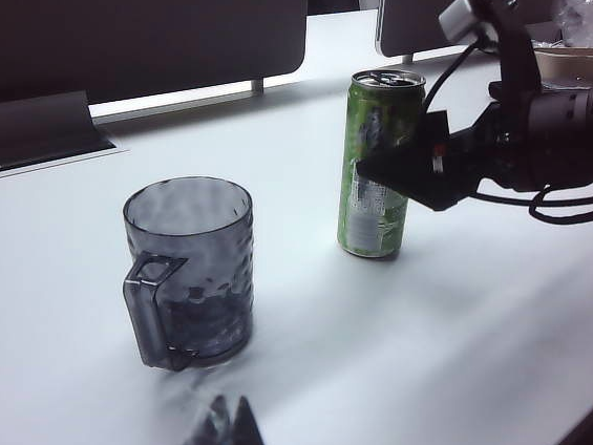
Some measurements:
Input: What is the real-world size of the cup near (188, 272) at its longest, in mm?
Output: About 118 millimeters, I think.
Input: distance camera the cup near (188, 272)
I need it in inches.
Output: Approximately 10.1 inches.
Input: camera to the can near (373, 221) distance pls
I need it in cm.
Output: 38.0 centimeters from the camera.
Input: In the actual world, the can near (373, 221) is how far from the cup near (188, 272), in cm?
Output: My estimate is 17.9 centimeters.
